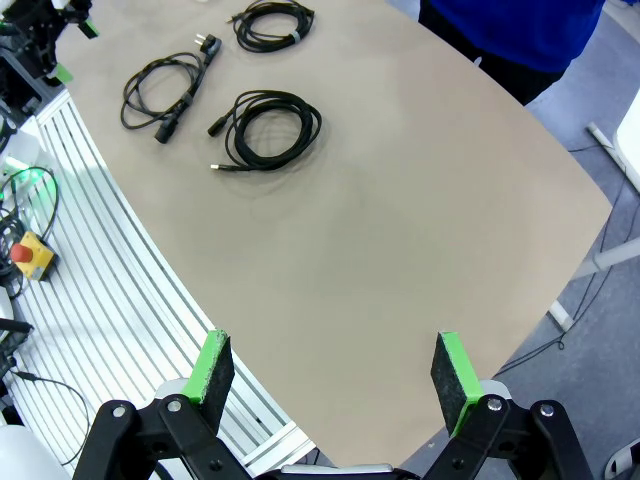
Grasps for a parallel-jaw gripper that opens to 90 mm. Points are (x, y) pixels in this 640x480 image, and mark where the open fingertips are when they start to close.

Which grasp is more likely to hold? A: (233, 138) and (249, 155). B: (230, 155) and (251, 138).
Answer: B

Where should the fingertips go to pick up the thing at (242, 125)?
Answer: [[227, 149], [251, 140]]

